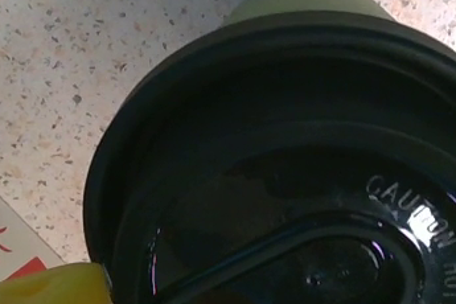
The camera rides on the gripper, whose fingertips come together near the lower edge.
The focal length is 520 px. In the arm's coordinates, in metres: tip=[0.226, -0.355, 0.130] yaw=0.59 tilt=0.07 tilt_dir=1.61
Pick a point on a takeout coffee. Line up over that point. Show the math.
Takeout coffee: pixel (319, 247)
Going straight down, the gripper lands at: (312, 290)
Gap right in the image: about 0.001 m
Gap up in the image: about 0.010 m
Image right, in the arm's axes = (cos(yaw), sin(yaw)) = (cos(0.59), sin(0.59)) = (0.831, 0.556)
Image up, in the arm's axes = (-sin(yaw), cos(yaw)) = (-0.556, 0.831)
Move = gap right * image right + gap up * image up = 0.001 * (0.831, 0.556) + 0.010 * (-0.556, 0.831) = (-0.005, 0.009) m
Target = tip + move = (0.226, -0.355) + (-0.005, 0.009) = (0.221, -0.346) m
Distance to move = sqrt((-0.005)^2 + 0.009^2) = 0.010 m
Lined up already (within 0.02 m)? 0.010 < 0.02, so yes
